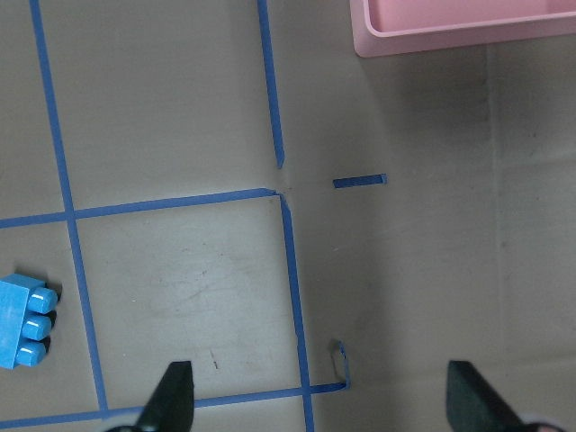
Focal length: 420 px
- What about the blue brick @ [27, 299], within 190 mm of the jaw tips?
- no
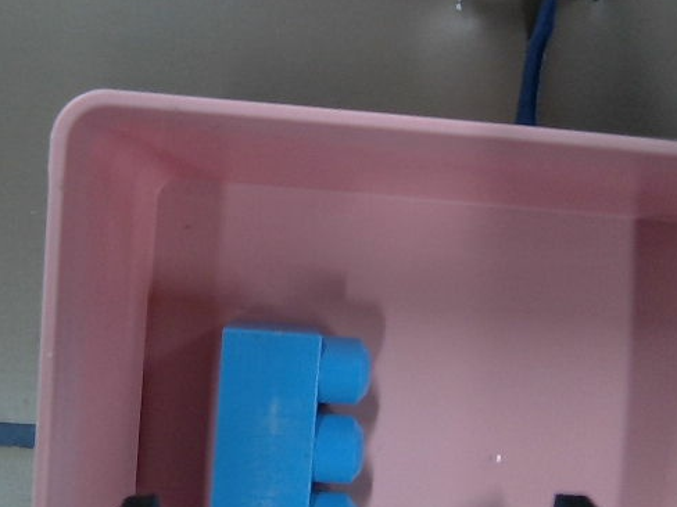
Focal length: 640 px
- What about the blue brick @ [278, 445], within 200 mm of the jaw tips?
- yes
